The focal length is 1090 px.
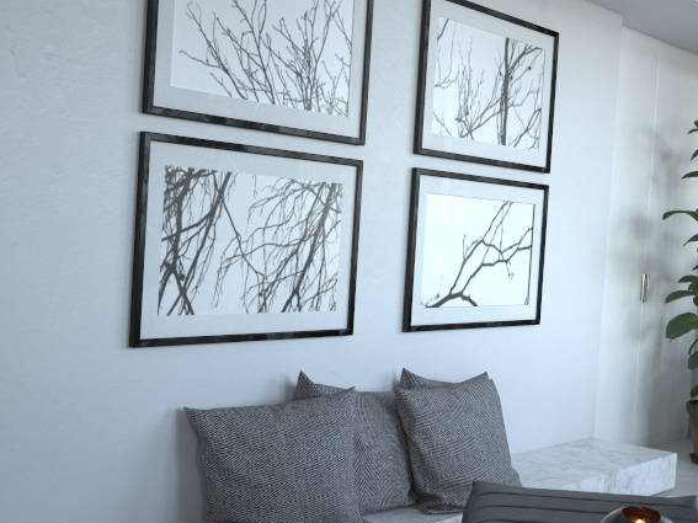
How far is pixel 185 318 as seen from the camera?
280 centimetres

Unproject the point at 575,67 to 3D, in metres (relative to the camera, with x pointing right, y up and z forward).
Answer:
(0.87, 0.75, 4.14)

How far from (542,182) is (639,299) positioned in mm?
1156

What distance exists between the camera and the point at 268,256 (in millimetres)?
2996

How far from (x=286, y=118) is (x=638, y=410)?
8.83 feet

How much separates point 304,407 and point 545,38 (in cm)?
178

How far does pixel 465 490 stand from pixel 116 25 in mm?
1598

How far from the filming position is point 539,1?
12.9ft

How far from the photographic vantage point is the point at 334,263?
126 inches

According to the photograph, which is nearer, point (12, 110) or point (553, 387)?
point (12, 110)

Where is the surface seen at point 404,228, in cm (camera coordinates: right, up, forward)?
(18, 10, 344)

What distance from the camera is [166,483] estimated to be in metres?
2.81

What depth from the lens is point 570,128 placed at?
4145 mm

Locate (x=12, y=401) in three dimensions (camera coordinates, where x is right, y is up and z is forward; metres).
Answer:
(-0.74, -0.31, 2.48)

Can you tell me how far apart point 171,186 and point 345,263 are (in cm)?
68

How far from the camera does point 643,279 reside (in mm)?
4878

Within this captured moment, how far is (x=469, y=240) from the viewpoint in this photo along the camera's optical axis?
3674 mm

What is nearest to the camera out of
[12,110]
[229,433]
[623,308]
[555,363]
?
[12,110]

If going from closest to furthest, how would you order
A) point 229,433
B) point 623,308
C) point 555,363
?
point 229,433 < point 555,363 < point 623,308

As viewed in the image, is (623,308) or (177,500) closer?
(177,500)

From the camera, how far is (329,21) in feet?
10.2

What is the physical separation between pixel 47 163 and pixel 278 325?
0.82 metres

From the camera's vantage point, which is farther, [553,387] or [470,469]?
[553,387]
